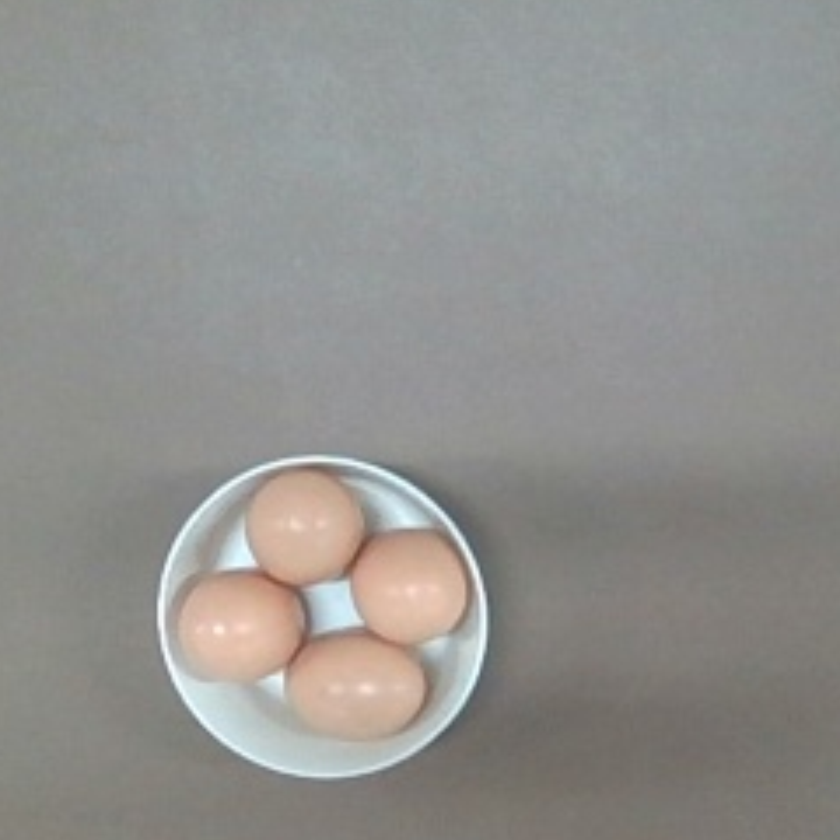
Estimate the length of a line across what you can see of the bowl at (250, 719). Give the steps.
True size ~ 12.1 cm
Edges: (159, 617), (488, 617)
Apparent size = 488 - 159 = 329 px
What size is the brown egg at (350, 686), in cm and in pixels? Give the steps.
True size ~ 5.1 cm
Edges: (285, 686), (425, 686)
Apparent size = 425 - 285 = 140 px
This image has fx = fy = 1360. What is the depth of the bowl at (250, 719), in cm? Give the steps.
Distance from the camera = focal length * true size / apparent size = 1360 * 12.1 / 329 = 50.0 cm
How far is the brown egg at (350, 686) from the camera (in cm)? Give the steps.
Distance from the camera = focal length * true size / apparent size = 1360 * 5.1 / 140 = 49.5 cm
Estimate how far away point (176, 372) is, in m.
0.517
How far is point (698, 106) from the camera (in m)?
0.487
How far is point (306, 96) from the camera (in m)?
0.494
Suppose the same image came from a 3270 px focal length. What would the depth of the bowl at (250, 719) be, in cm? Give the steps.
Distance from the camera = focal length * true size / apparent size = 3270 * 12.1 / 329 = 120.3 cm
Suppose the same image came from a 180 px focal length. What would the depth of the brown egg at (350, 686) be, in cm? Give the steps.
Distance from the camera = focal length * true size / apparent size = 180 * 5.1 / 140 = 6.6 cm
